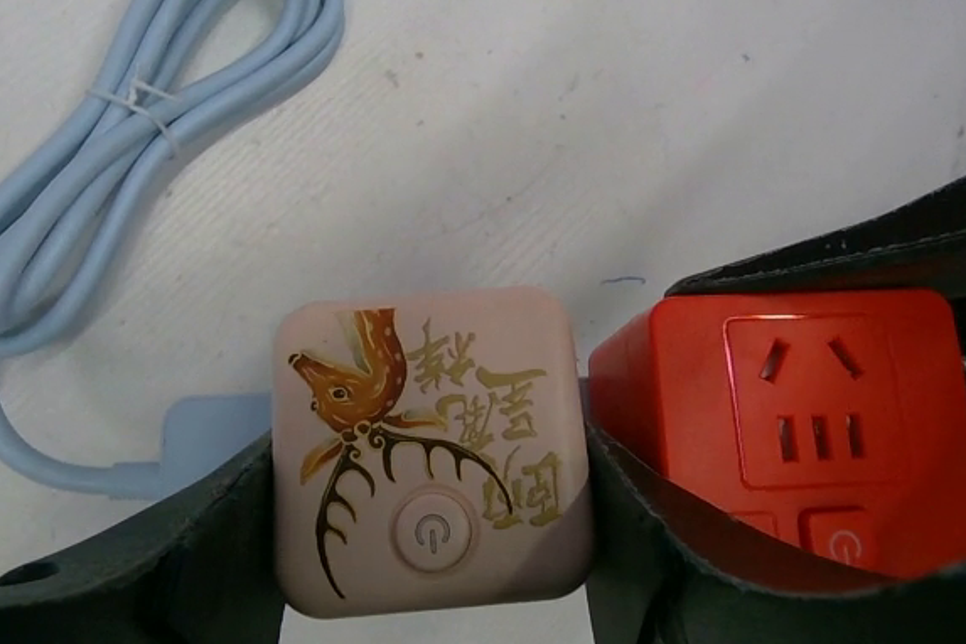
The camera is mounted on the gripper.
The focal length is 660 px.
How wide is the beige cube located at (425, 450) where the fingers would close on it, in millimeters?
Just about 54 millimeters.
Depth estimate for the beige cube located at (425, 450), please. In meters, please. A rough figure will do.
Roughly 0.11 meters.
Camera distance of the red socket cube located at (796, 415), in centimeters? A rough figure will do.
12 centimeters or so.
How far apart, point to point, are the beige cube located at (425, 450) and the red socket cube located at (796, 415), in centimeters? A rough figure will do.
About 7 centimeters, straight-line.
